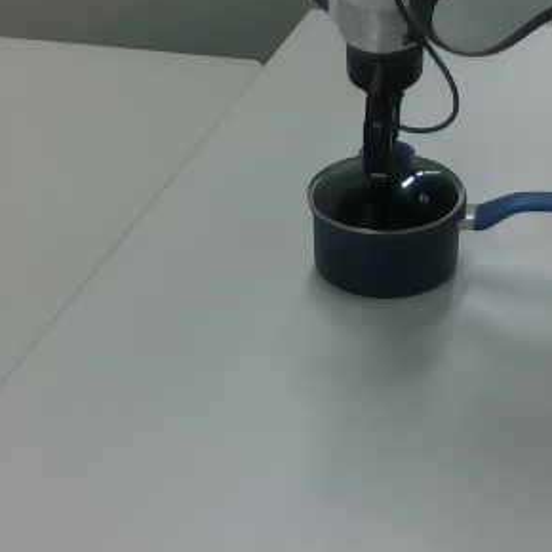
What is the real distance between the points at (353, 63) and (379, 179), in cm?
13.0
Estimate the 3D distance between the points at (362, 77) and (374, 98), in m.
0.025
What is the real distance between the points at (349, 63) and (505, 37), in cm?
21.5
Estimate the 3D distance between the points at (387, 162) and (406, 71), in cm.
9.1
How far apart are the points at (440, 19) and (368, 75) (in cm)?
18.0
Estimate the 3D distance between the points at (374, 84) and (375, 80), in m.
0.005
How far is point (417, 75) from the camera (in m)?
1.123
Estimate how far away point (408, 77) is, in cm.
111.2
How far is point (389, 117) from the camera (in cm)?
113.9
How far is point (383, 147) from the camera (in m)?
1.131
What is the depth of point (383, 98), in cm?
112.5
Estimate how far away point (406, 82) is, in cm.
111.6
